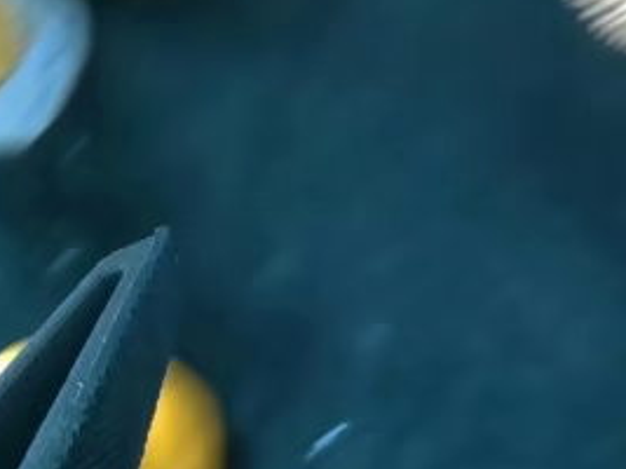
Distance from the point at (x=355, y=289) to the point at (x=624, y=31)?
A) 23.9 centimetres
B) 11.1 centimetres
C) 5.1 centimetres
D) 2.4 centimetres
B
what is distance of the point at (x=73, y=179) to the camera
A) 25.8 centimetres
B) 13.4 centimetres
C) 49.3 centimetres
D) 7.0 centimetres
A
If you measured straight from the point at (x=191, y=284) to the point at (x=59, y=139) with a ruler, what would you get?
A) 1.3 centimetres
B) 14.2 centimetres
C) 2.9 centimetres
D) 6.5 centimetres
D
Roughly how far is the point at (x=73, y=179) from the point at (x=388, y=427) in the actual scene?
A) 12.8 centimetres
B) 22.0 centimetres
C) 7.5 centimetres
A
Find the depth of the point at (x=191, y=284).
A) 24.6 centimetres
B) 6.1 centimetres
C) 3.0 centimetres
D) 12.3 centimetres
A
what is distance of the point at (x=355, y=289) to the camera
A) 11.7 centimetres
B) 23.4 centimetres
B
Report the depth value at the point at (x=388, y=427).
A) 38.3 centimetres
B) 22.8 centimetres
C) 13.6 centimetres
B
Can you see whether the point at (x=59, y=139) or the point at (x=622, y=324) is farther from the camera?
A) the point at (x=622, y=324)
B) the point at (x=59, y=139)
B
